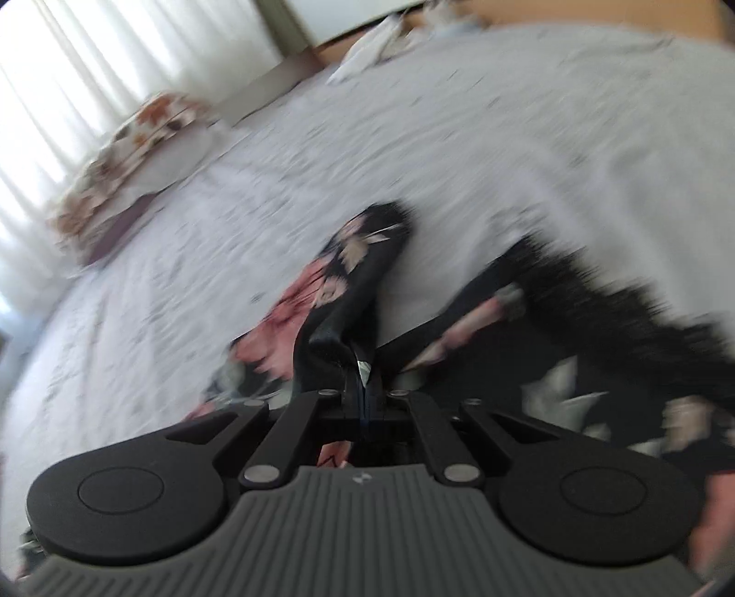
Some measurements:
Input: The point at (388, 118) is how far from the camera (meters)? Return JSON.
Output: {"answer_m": 0.45}
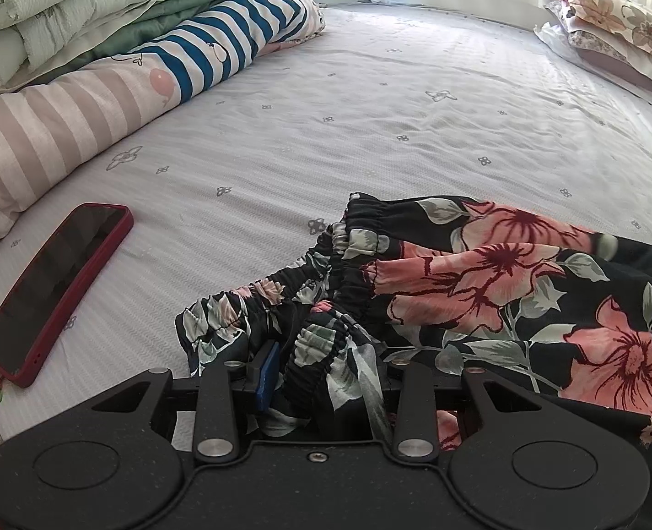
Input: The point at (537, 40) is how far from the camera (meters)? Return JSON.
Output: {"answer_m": 0.90}
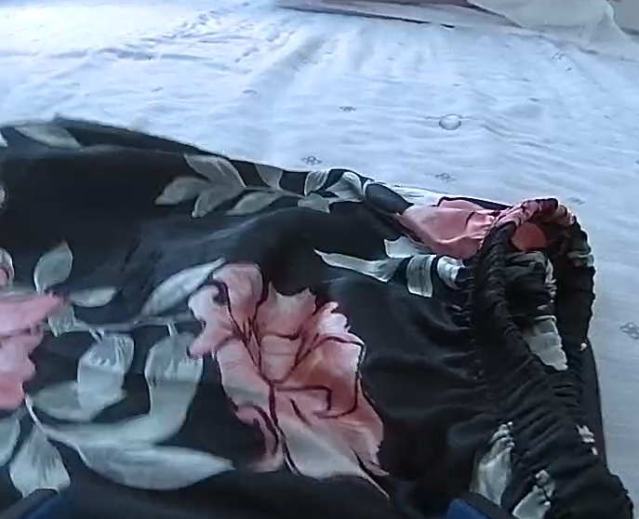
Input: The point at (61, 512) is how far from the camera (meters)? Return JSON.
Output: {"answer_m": 0.12}
